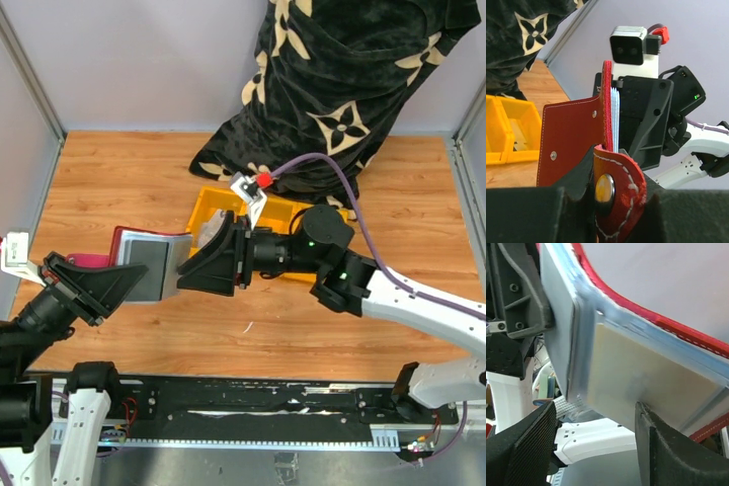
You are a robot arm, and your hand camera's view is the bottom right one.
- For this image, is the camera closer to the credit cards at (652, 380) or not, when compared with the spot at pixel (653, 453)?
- nope
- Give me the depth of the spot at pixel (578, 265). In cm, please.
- 11.8 cm
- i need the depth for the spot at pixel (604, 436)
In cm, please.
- 45.9 cm
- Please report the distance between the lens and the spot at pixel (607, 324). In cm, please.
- 11.4 cm
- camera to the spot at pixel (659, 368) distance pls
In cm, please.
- 11.8 cm
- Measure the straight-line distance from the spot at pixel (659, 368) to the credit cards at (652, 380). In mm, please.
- 10 mm
